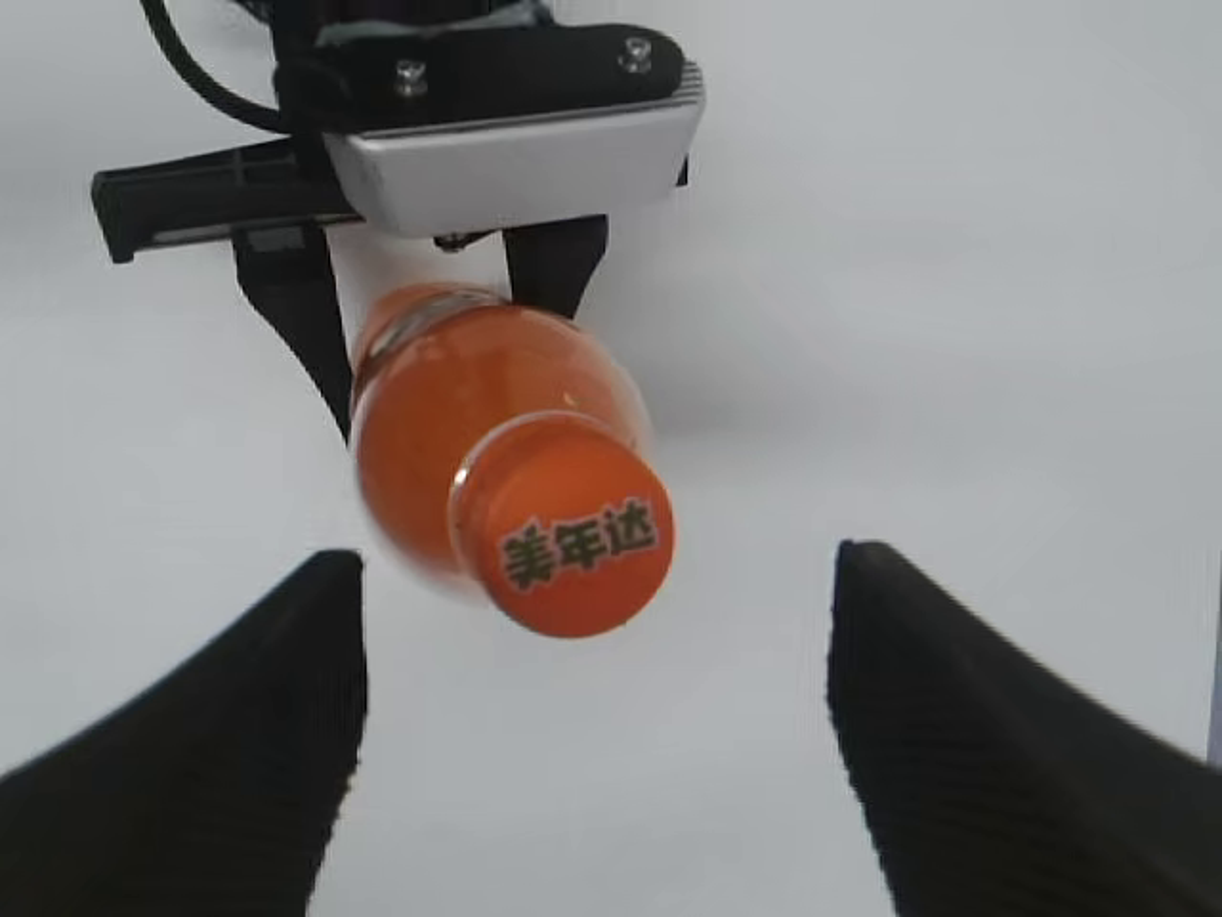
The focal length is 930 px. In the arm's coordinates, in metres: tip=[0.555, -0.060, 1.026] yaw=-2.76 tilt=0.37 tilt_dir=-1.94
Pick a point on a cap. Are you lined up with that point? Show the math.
Cap: pixel (573, 526)
Spot straight below the gripper: (584, 591)
Offset right in the image ~ -0.002 m
Offset up in the image ~ 0.009 m
Image right, in the arm's axes = (cos(yaw), sin(yaw)) = (cos(-2.76), sin(-2.76)) = (-0.928, -0.372)
Image up, in the arm's axes = (-sin(yaw), cos(yaw)) = (0.372, -0.928)
Move = offset right * image right + offset up * image up = -0.002 * (-0.928, -0.372) + 0.009 * (0.372, -0.928) = (0.005, -0.008) m
Target = tip + move = (0.555, -0.060) + (0.005, -0.008) = (0.560, -0.068) m
Length of the move = sqrt(0.005**2 + (-0.008)**2) = 0.009 m
Lined up (within 0.02 m)? 0.009 < 0.02, so yes
